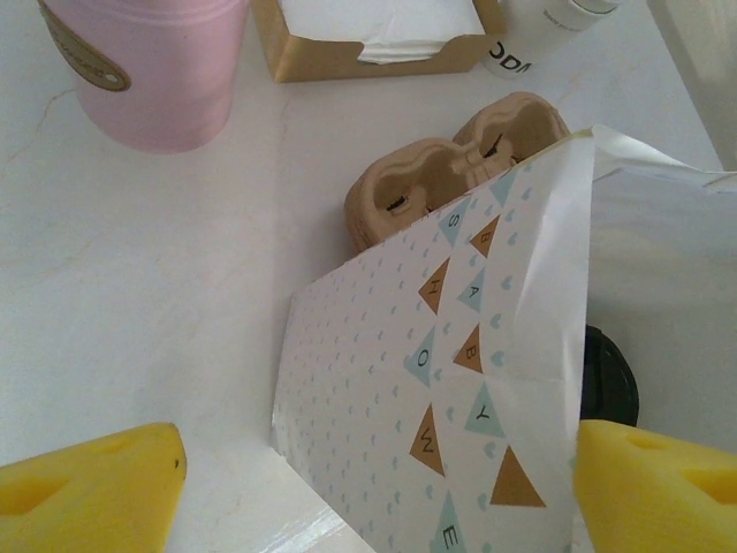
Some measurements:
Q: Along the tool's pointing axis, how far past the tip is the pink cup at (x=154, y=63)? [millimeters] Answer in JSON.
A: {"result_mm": 183}
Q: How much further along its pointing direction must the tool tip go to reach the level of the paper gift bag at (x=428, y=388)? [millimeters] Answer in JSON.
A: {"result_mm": 28}
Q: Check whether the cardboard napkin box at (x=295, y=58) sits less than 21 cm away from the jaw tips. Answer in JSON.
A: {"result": false}
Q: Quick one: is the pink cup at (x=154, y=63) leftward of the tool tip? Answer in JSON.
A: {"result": true}
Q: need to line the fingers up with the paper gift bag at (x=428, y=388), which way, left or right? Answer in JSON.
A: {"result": "right"}
